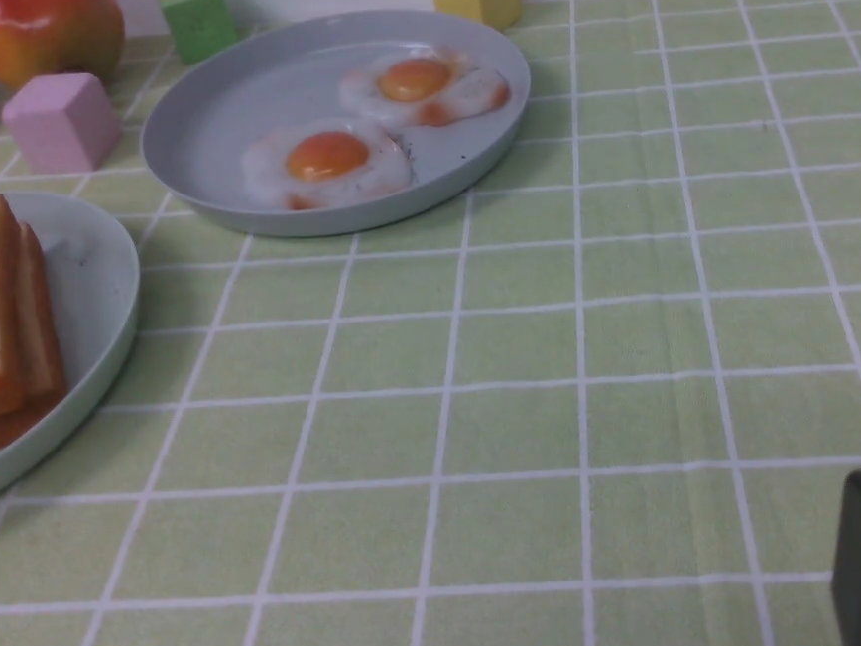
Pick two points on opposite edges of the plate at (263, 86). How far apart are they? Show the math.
Physical size ≈ 18.6 cm
Edge pixels: (146, 163), (530, 86)
Apparent size = √((530 - 146)² + (163 - 86)²) = 392 px
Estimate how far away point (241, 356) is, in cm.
34.3
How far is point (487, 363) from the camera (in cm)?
32.9
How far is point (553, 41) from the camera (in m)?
0.508
